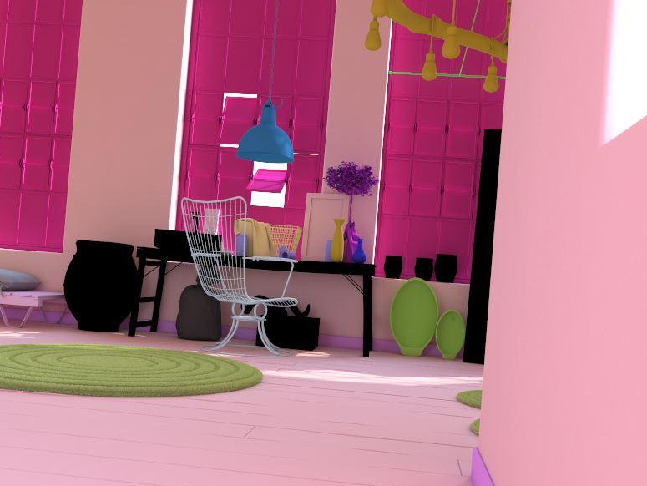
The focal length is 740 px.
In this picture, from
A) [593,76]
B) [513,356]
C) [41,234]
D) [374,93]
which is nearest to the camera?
[593,76]

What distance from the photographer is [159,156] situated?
7447mm

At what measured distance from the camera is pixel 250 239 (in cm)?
688

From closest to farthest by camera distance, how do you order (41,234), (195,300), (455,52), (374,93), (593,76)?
(593,76), (455,52), (195,300), (374,93), (41,234)

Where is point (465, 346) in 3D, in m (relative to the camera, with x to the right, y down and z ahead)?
(1.28, 0.94, 6.66)

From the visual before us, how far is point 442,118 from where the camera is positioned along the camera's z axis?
7.38 metres

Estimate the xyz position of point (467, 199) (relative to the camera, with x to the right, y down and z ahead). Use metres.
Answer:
(1.42, -0.42, 7.31)

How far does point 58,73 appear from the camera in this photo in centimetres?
783

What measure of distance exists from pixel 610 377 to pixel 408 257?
20.7 feet

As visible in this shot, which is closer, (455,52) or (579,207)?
(579,207)

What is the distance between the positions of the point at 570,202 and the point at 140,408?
8.24 feet

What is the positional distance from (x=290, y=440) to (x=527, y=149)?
1579mm

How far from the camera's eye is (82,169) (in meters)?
7.53

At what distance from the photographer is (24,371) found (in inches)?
153

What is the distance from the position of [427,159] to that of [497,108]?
2.78ft

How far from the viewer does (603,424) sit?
1.07 metres

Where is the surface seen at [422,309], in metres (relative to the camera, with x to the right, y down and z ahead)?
(0.94, 0.63, 7.04)

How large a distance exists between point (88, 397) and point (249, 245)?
342 centimetres

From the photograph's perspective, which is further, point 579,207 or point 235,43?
point 235,43

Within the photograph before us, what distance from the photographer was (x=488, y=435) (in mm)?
2322

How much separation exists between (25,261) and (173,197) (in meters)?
1.66

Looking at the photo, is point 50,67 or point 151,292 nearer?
point 151,292

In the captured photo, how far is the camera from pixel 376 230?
7.34 m
